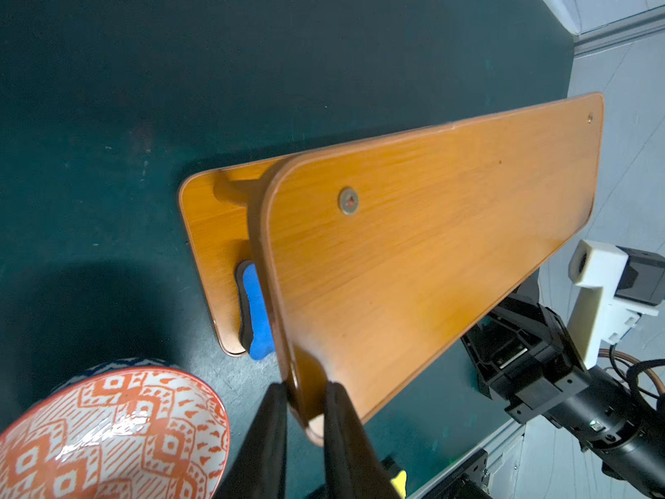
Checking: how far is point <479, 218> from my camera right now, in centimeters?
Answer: It's roughly 15.3 cm from the lens.
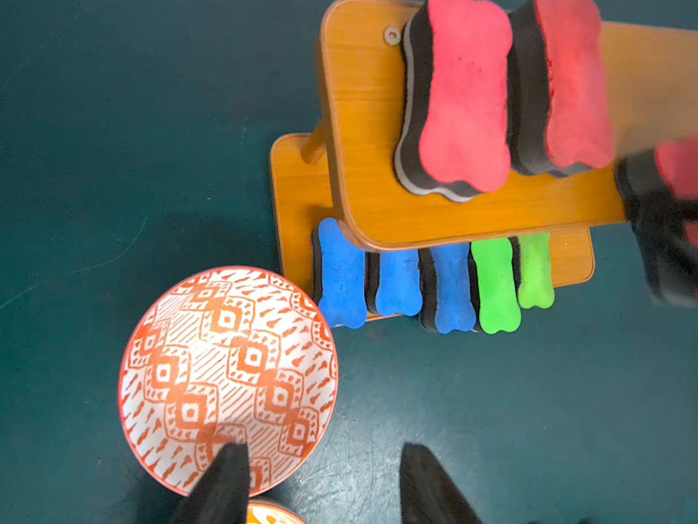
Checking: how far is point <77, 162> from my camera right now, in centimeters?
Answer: It's roughly 22.9 cm from the lens.
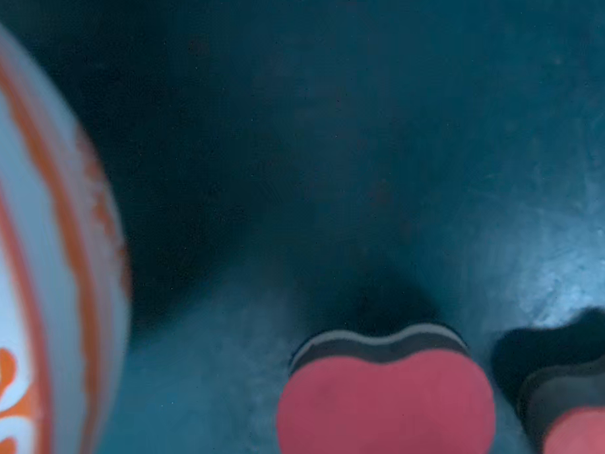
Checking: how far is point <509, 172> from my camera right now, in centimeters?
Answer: It's roughly 8.9 cm from the lens.
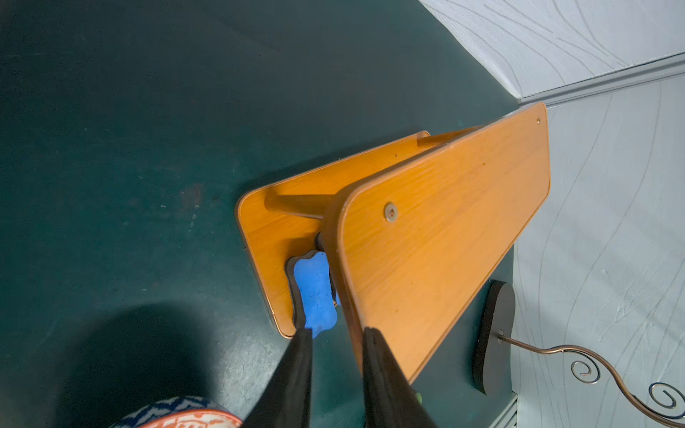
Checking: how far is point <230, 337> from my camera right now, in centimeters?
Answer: It's roughly 20.0 cm from the lens.
